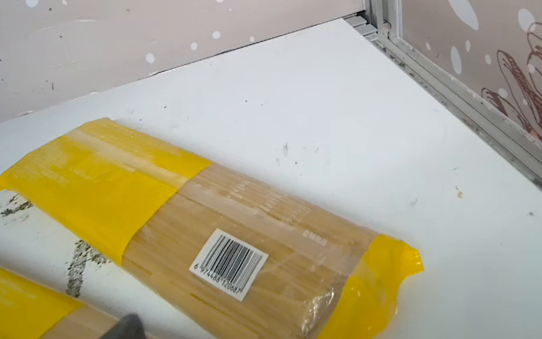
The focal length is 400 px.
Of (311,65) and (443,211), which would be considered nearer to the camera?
(443,211)

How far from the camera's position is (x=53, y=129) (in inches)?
16.72

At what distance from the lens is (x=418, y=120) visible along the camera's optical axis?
1.025 ft

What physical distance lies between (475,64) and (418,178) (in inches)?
7.11

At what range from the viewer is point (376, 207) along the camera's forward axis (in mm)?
263

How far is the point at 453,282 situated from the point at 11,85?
475mm

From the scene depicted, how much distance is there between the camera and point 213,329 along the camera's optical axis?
219mm

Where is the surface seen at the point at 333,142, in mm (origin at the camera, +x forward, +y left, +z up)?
(318, -52, 21)

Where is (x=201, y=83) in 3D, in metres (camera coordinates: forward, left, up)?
(0.429, 0.068, 0.086)

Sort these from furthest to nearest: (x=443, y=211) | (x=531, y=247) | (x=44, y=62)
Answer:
1. (x=44, y=62)
2. (x=443, y=211)
3. (x=531, y=247)

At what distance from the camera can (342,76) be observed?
382mm

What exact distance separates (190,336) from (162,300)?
31 mm

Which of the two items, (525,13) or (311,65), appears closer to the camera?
(525,13)

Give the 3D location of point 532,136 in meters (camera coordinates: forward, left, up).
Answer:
(0.330, -0.241, 0.027)

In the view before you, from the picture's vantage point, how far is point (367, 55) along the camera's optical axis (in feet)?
1.315

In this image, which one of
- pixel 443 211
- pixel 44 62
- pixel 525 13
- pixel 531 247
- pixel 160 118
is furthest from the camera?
pixel 44 62

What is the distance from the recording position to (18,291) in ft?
0.860

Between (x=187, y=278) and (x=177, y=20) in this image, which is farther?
(x=177, y=20)

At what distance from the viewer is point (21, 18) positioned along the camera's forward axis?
0.444 m

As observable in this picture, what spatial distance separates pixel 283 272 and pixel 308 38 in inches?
12.01

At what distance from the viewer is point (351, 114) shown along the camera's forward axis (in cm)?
33.7

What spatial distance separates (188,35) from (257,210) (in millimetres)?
305

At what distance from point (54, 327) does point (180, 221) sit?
0.073m
